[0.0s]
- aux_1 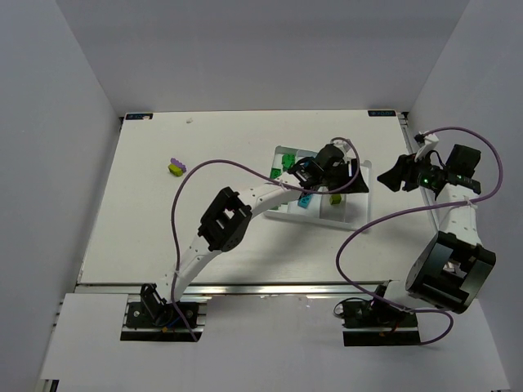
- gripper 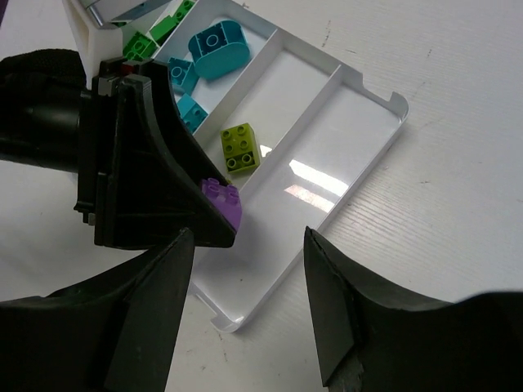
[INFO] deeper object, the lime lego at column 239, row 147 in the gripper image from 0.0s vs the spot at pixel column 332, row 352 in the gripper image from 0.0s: lime lego at column 239, row 147 in the gripper image from 0.0s
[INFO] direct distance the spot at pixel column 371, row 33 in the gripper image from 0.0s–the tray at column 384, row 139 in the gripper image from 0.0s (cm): 12
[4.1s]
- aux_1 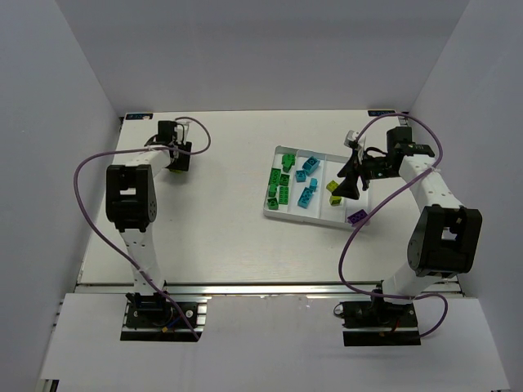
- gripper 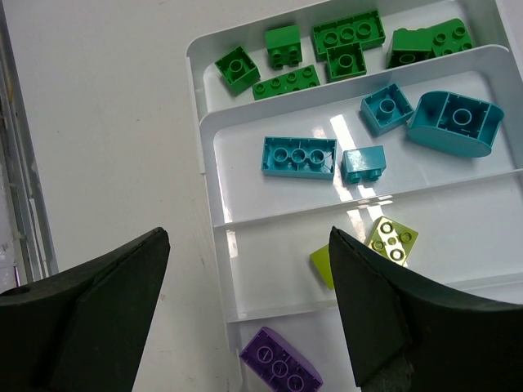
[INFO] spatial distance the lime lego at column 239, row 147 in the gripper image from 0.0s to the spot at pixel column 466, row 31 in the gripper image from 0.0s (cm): 25
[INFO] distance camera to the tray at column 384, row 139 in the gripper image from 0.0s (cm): 31
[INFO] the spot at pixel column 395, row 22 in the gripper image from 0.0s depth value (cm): 33
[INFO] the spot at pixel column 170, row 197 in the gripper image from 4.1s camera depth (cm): 33
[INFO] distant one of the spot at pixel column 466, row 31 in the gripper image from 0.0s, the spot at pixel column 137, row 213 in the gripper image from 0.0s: spot at pixel column 466, row 31 in the gripper image from 0.0s
